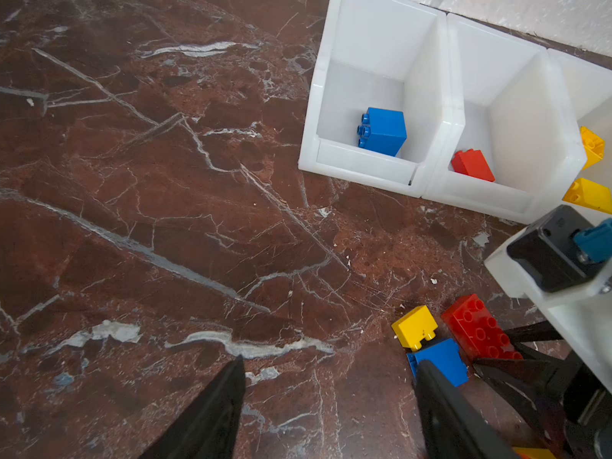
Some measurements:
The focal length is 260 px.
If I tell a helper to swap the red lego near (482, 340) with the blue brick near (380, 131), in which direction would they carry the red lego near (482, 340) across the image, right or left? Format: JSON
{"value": "left"}

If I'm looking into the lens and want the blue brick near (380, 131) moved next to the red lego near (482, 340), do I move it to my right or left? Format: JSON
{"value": "left"}

